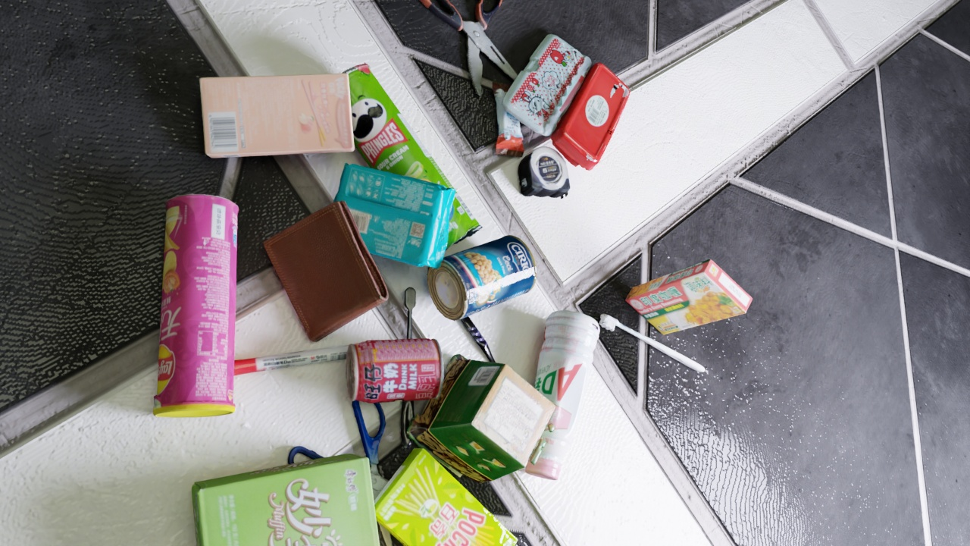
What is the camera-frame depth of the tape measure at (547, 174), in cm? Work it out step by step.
Opposite edges: (517, 171), (568, 171)
Real size across the view ≈ 6.8 cm
Size in pixels = 568 − 517 = 51 px
Focal length ≈ 700 px
Depth = focal length × real size ÷ size in pixels = 700 × 6.8 ÷ 51 = 93.3 cm
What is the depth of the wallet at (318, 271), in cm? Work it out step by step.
Opposite edges: (300, 220), (351, 321)
Real size across the view ≈ 12.1 cm
Size in pixels = √((351 − 300)² + (321 − 220)²) = 113 px
Depth = focal length × real size ÷ size in pixels = 700 × 12.1 ÷ 113 = 75.0 cm
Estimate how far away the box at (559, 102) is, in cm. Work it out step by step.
Opposite edges: (521, 71), (612, 135)
Real size across the view ≈ 15.6 cm
Size in pixels = √((612 − 521)² + (135 − 71)²) = 111 px
Depth = focal length × real size ÷ size in pixels = 700 × 15.6 ÷ 111 = 98.4 cm
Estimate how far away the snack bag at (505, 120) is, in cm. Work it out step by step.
Opposite edges: (506, 85), (509, 155)
Real size across the view ≈ 9.5 cm
Size in pixels = √((509 − 506)² + (155 − 85)²) = 70 px
Depth = focal length × real size ÷ size in pixels = 700 × 9.5 ÷ 70 = 95.0 cm
